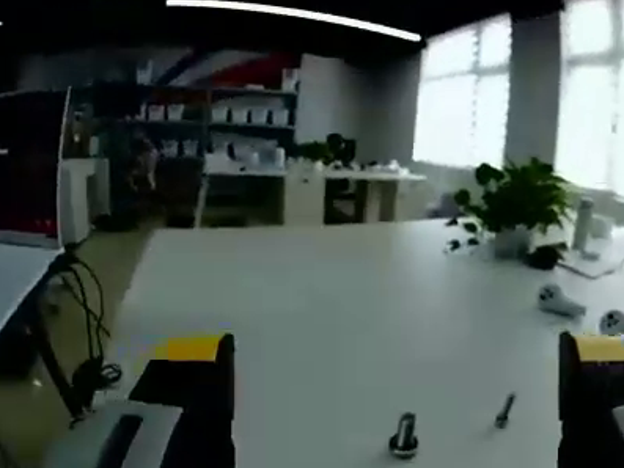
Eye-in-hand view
<question>Which is closer to where the photo was taken from, the spot at [113, 217] or the spot at [294, 247]?</question>
<answer>spot at [294, 247]</answer>
<question>What distance is the spot at [532, 255] from the camera at, in feet? Number only.</question>
<answer>3.1</answer>
<question>Say the depth of the spot at [431, 197]. (Unit: feet) Number only.</question>
<answer>13.1</answer>
<question>Please report the distance between the lens and the spot at [590, 2]. (Unit: feet) Number only.</question>
<answer>5.3</answer>
<question>How far away does the spot at [324, 443] sit from the point where this was shot, in feet? Number only.</question>
<answer>1.2</answer>
<question>Camera-to-spot at [453, 109] range, in feet? Number only.</question>
<answer>12.3</answer>
<question>What's the as-the-crow-flies distance from the spot at [532, 255] to the spot at [113, 217], in feet? Number only.</question>
<answer>14.7</answer>
